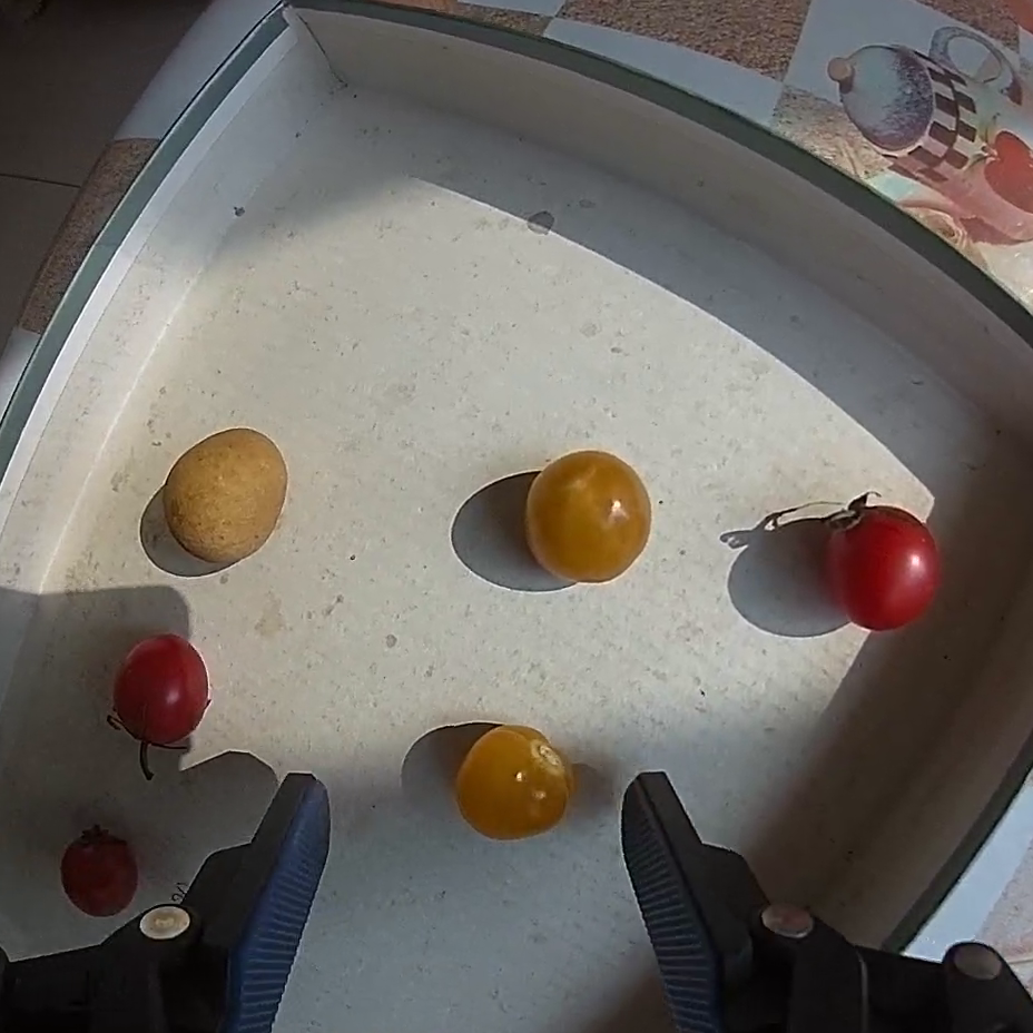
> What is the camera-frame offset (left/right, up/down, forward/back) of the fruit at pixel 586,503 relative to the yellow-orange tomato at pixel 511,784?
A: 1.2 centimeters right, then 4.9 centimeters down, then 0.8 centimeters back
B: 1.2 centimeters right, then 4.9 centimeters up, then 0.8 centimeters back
B
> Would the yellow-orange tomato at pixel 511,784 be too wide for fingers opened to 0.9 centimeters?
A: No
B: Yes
B
